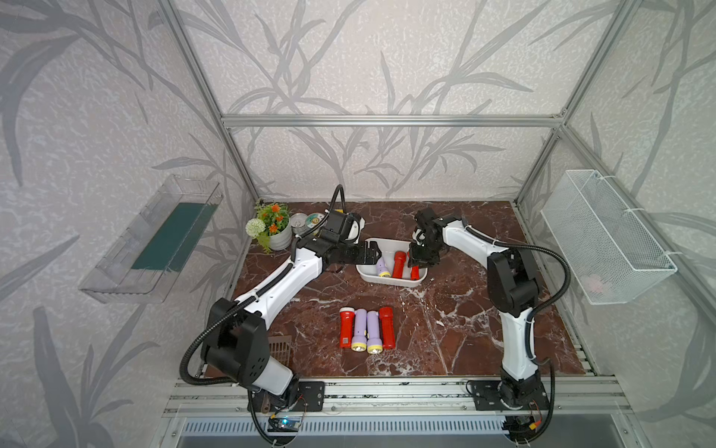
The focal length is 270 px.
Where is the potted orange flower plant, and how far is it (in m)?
(272, 227), 0.969 m
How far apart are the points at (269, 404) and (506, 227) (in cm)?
103.6
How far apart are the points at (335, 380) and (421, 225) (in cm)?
51.8
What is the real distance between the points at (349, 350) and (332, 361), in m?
0.060
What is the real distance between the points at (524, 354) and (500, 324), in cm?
8.3
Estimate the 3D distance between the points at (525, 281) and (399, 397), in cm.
47.8
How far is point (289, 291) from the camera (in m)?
0.516
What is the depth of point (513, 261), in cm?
60.4
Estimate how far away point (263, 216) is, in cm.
96.0
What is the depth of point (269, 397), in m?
0.691
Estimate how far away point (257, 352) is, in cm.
44.2
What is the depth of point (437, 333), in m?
0.867
